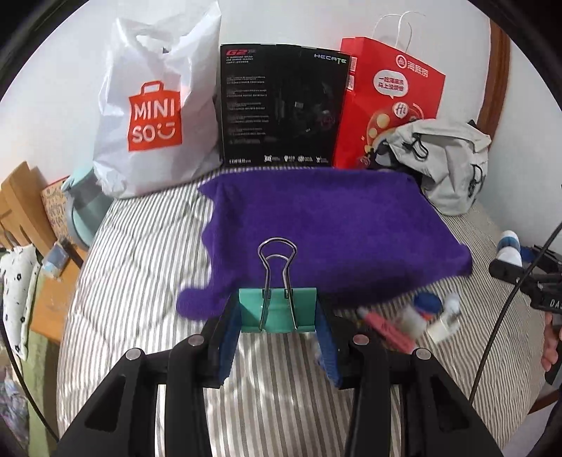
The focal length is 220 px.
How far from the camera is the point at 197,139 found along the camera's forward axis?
0.305 metres

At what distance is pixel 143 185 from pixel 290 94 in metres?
0.295

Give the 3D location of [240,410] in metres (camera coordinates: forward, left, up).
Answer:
(0.143, 0.032, -0.144)

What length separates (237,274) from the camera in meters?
0.216

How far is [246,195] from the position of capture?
313mm

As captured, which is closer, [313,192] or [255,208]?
[255,208]

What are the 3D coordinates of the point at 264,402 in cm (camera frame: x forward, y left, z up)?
(15.0, 1.1, -13.7)

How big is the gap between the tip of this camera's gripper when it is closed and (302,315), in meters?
0.025

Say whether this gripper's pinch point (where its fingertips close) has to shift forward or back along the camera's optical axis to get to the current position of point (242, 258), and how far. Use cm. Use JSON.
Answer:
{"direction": "forward", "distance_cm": 11.3}

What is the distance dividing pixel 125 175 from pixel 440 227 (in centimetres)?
51.7

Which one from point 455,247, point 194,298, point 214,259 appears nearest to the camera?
point 194,298

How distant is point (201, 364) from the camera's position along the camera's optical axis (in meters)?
0.068

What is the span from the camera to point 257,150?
14.66 inches

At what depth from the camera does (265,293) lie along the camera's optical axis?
108 millimetres

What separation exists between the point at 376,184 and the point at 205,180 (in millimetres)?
304

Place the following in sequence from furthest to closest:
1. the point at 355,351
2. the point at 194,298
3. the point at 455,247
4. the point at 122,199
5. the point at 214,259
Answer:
1. the point at 122,199
2. the point at 455,247
3. the point at 214,259
4. the point at 194,298
5. the point at 355,351

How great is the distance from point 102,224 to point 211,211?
0.216m

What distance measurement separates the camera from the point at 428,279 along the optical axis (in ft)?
0.700

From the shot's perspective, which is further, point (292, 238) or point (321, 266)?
point (292, 238)

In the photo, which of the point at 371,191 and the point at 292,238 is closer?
the point at 292,238

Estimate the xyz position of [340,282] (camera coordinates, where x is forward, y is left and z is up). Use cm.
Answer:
(23.0, -7.0, -4.4)

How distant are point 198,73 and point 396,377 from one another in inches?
14.74

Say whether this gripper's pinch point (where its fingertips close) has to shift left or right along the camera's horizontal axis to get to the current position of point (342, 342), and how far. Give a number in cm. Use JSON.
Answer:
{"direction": "right", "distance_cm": 2.6}

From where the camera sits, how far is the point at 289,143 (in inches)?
14.44

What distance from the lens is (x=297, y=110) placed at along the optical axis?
0.319 meters

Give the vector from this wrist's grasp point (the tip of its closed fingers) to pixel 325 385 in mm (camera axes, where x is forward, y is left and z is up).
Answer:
(30, -44, -93)

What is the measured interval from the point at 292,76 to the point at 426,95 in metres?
0.269
